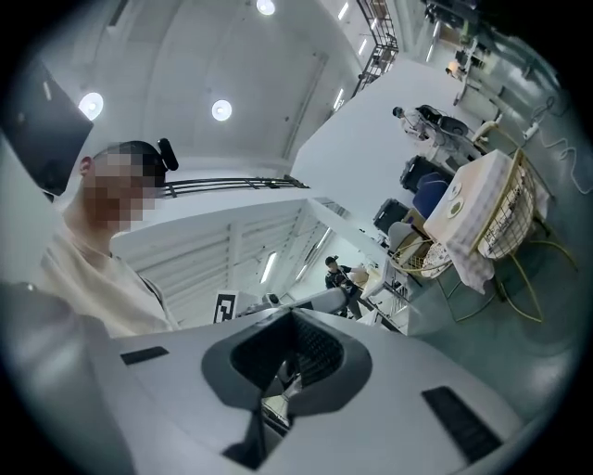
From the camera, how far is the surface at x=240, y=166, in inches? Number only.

142.3

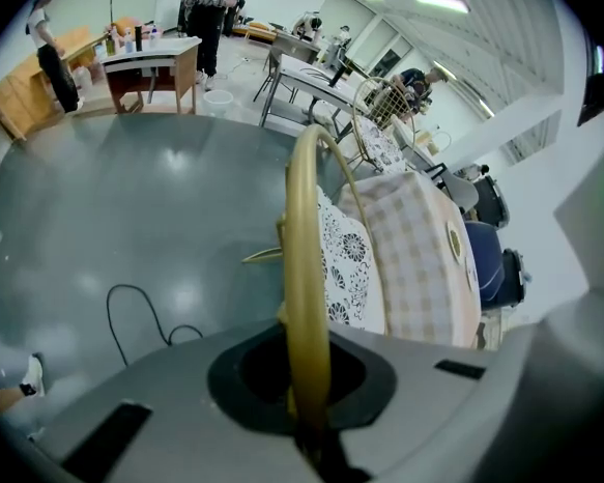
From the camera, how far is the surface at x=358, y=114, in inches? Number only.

37.5

